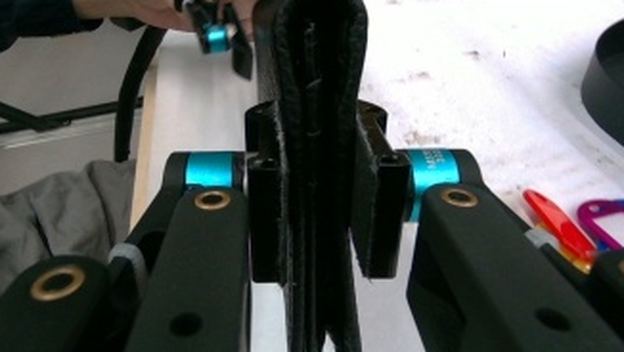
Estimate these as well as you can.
**Question:** Range to pixel (188, 207)?
**Answer:** 73 millimeters

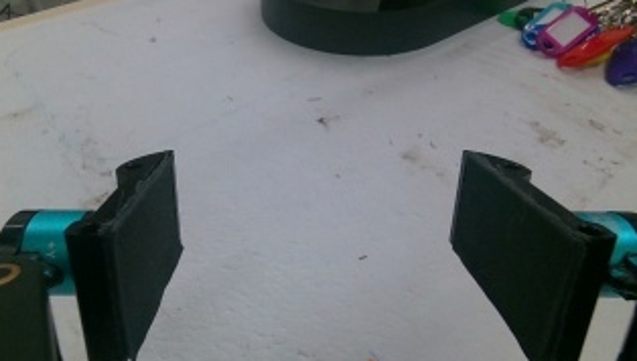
**Question:** Range to pixel (441, 114)?
**Answer:** 251 millimeters

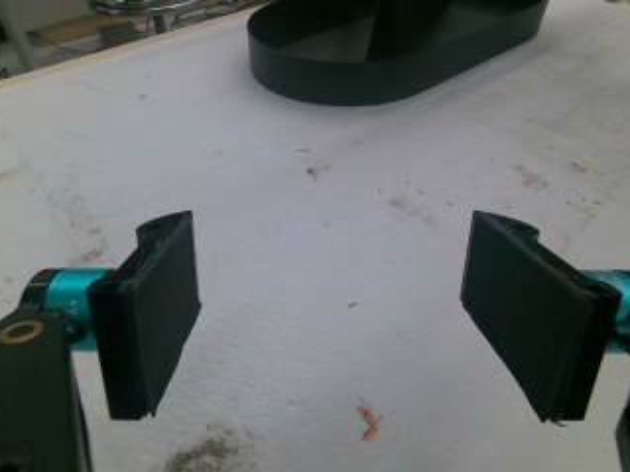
**Question:** Range to pixel (447, 195)?
**Answer:** 222 millimeters

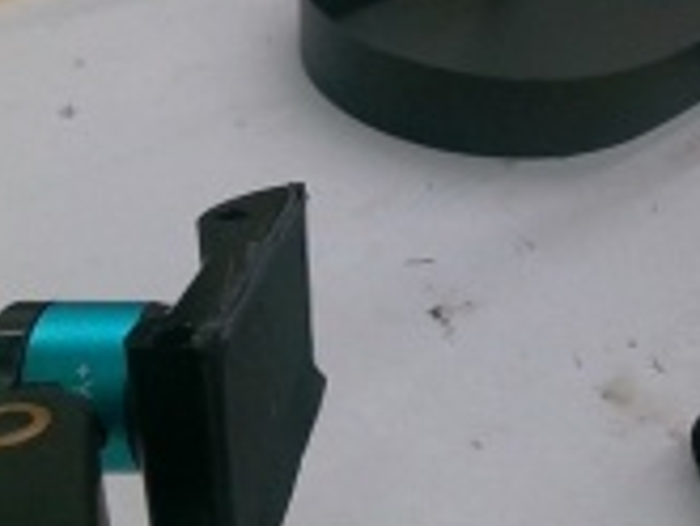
**Question:** Range to pixel (350, 167)?
**Answer:** 299 millimeters

